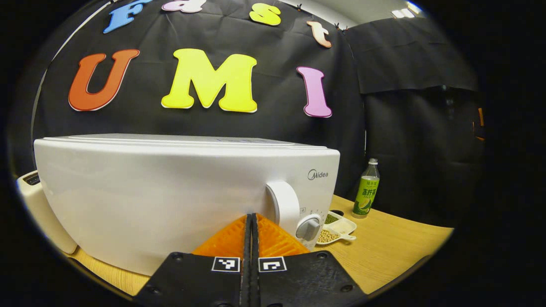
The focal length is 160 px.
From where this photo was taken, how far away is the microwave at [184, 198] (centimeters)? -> 10.5 cm
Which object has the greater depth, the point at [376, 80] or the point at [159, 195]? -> the point at [376, 80]
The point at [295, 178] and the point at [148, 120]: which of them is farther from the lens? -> the point at [148, 120]
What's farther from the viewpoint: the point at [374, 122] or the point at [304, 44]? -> the point at [374, 122]
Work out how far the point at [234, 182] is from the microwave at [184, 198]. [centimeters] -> 4.3 cm
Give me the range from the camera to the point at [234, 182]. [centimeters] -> 12.4 cm
